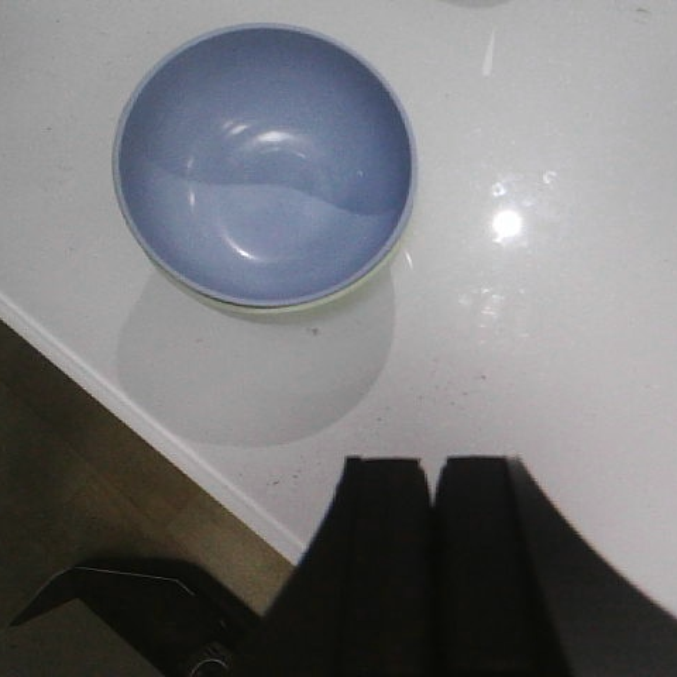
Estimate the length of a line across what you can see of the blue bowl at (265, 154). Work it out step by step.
Real size ≈ 13.4 cm
Edge pixels: (114, 166), (413, 166)
Size in pixels = 413 - 114 = 299 px
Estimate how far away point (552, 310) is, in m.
0.372
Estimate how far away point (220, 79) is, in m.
0.341
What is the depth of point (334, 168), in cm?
37.1
